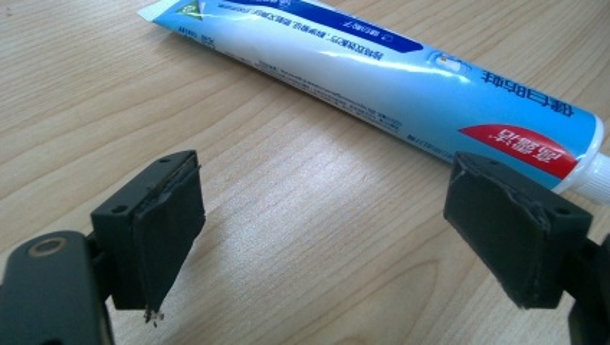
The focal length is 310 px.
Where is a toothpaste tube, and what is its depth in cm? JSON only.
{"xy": [453, 108], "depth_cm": 11.4}
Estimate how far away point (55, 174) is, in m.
0.12
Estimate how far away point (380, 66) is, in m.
0.12
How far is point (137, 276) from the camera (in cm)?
6.8
